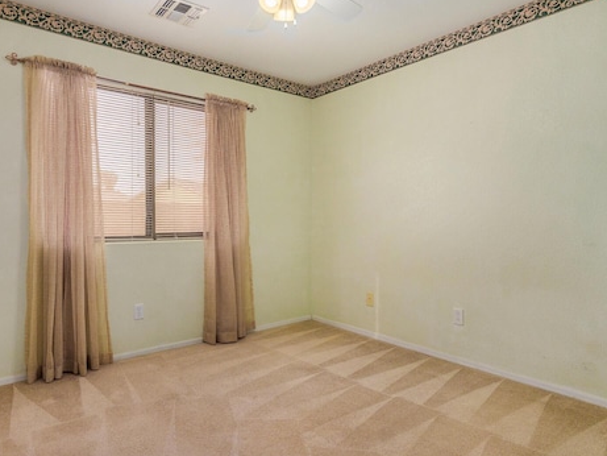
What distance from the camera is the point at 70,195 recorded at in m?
2.65

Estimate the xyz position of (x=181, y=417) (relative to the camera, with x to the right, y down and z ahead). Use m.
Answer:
(-0.70, 1.07, 2.17)

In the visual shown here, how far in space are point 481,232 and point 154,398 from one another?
2.56m

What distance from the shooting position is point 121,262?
9.78ft

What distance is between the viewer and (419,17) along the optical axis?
2866mm

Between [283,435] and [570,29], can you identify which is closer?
[283,435]

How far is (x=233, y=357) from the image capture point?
3.12 metres

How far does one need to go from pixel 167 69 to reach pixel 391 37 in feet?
6.13

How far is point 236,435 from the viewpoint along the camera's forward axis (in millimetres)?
2010

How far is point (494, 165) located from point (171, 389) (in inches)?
108

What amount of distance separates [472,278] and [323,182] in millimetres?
1796

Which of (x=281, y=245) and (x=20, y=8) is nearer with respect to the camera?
(x=20, y=8)

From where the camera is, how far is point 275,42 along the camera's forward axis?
3.17m

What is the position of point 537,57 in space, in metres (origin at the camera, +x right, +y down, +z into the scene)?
(1.55, -1.14, 2.73)

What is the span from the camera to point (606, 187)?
8.19ft

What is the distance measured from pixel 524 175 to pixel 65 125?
10.6ft

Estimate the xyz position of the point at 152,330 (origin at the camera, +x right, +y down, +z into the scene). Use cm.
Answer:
(-128, 86, 317)

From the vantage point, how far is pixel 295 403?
2382 mm

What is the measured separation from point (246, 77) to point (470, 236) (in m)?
2.48

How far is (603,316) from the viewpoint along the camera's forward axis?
2.53 m

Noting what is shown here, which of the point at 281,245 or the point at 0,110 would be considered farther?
the point at 281,245

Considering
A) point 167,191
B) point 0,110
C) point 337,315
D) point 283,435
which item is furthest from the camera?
point 337,315

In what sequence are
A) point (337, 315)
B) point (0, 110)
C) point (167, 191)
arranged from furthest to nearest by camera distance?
1. point (337, 315)
2. point (167, 191)
3. point (0, 110)
